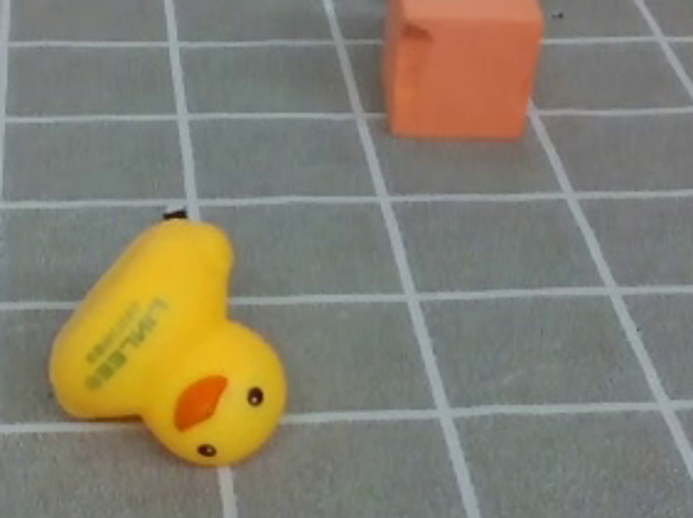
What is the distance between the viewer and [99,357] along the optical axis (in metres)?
0.302

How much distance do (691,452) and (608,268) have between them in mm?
66

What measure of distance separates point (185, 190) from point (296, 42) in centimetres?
8.7

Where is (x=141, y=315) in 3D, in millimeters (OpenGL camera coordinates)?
(-42, -11, -300)

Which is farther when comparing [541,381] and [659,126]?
[659,126]

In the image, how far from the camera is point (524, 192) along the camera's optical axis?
1.355 feet

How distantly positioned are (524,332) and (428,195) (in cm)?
5.9

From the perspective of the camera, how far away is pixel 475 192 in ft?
1.349

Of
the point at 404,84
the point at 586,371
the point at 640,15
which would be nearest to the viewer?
the point at 586,371

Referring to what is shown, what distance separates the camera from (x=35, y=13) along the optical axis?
18.43 inches

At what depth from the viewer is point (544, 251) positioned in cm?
39.3

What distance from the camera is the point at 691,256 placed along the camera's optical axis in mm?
396

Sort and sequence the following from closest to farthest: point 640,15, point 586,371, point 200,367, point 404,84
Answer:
point 200,367, point 586,371, point 404,84, point 640,15

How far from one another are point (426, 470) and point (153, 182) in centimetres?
12.4

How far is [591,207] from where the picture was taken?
0.410 m

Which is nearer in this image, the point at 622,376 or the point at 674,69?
the point at 622,376

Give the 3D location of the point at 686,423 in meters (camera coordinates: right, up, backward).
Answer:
(0.078, -0.038, -0.346)

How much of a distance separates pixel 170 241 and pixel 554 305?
0.109 meters

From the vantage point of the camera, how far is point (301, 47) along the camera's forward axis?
465 mm

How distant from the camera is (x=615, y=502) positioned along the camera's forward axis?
12.74 inches

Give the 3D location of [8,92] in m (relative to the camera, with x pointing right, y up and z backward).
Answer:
(-0.098, 0.049, -0.431)

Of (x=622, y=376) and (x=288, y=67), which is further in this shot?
(x=288, y=67)

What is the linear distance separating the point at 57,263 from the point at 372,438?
0.096 m
